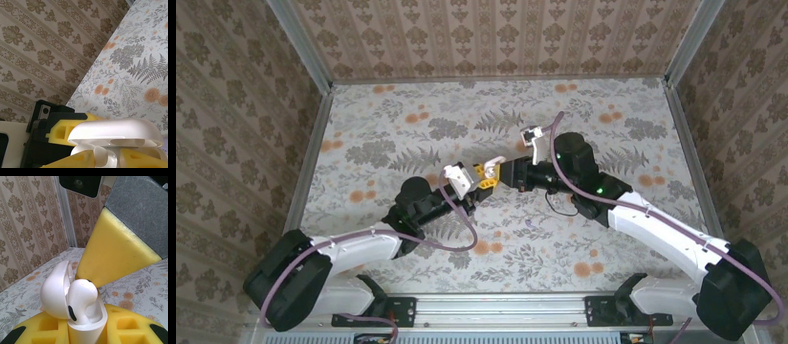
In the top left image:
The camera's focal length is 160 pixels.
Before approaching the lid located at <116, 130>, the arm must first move 0 centimetres right and 2 centimetres up.
